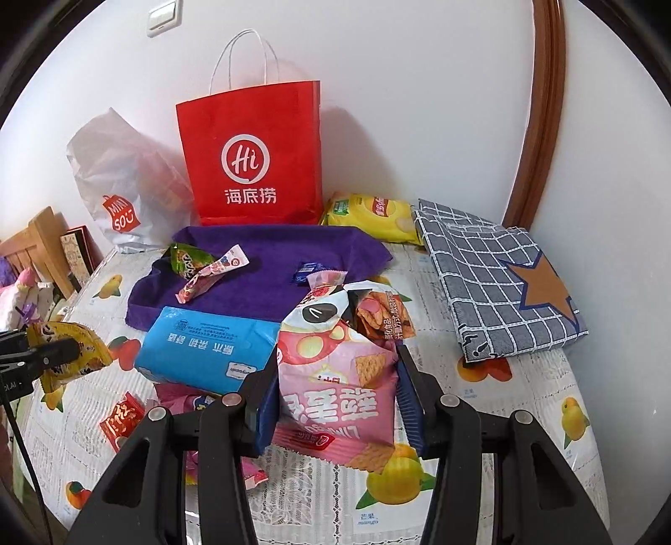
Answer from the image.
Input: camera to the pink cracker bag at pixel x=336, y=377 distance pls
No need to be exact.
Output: That's 88 mm.
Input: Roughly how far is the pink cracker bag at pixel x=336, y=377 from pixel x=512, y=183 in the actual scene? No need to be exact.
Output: approx 628 mm
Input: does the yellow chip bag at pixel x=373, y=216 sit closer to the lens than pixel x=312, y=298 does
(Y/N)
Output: N
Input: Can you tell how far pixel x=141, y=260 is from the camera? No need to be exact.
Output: 405 mm.
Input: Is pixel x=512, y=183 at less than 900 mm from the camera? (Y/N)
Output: Y
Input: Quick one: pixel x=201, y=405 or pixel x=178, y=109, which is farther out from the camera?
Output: That's pixel x=178, y=109.
